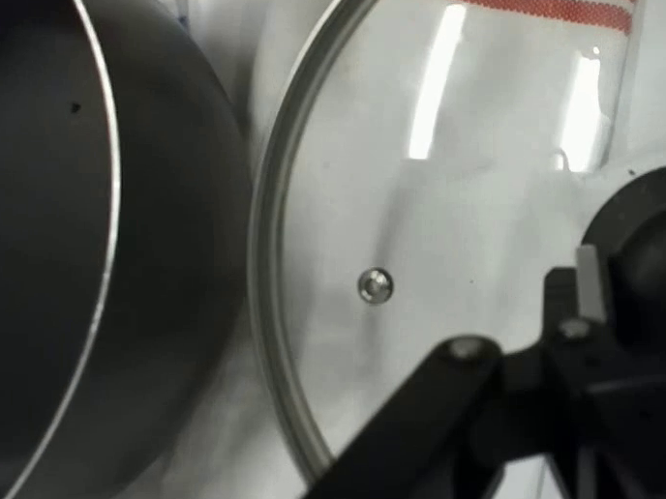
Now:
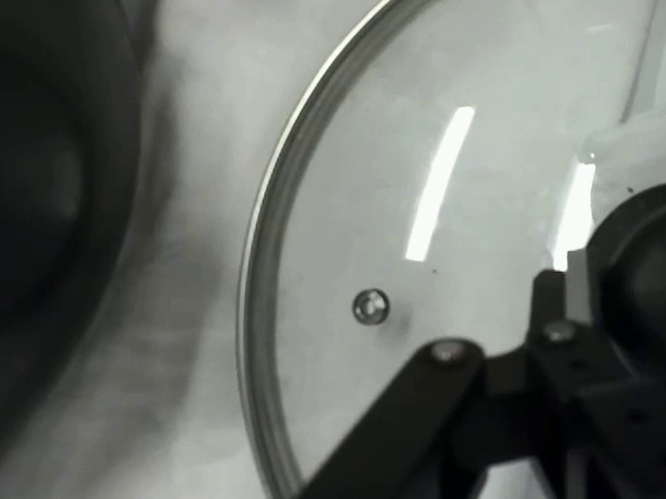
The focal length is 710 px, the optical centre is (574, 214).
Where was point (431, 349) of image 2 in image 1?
on the gripper
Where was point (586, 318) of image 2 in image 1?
on the gripper
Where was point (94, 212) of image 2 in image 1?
[234, 260]
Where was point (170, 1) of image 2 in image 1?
[259, 91]
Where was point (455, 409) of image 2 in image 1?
on the gripper
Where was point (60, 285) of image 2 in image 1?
[218, 313]
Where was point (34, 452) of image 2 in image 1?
[196, 429]
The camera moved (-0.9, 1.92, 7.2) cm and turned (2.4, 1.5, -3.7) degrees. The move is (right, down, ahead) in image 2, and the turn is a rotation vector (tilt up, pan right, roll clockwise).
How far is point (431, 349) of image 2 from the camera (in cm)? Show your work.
Match in image 1: it moves with the camera, so can't triangulate
Depth by eye: about 11.6 cm
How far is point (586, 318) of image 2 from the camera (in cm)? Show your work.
Match in image 1: it moves with the camera, so can't triangulate
Depth by eye: about 13.1 cm
